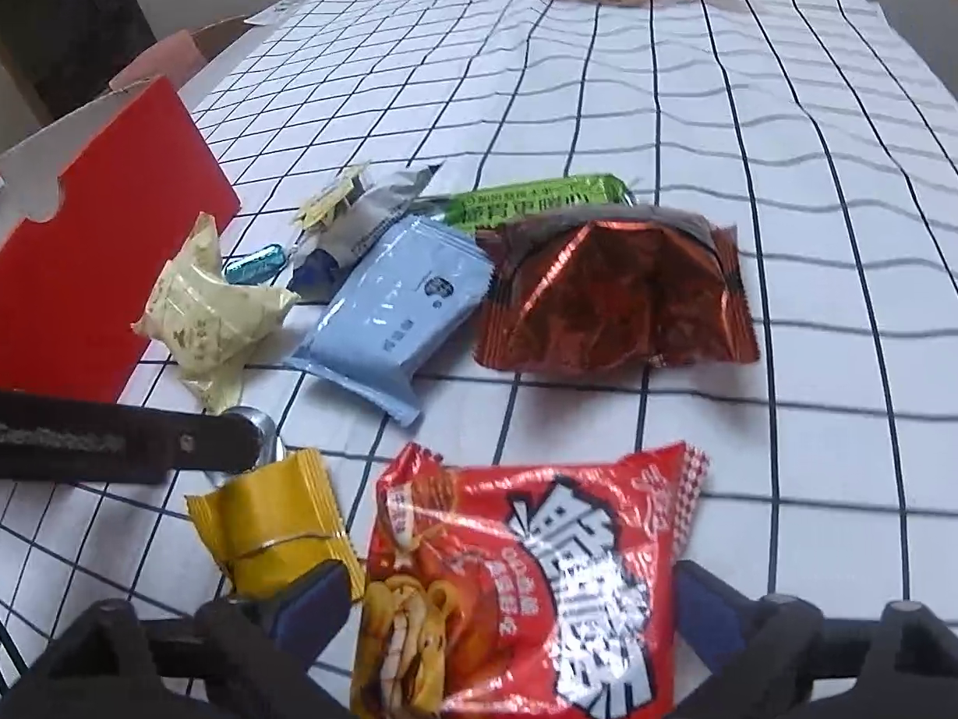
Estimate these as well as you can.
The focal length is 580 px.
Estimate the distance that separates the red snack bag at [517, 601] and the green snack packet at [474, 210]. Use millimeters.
179
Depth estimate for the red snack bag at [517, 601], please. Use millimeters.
130
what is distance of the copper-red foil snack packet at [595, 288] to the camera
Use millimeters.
180
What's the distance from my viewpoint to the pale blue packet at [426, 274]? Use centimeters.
22.2
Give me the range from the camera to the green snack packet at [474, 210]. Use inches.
9.6
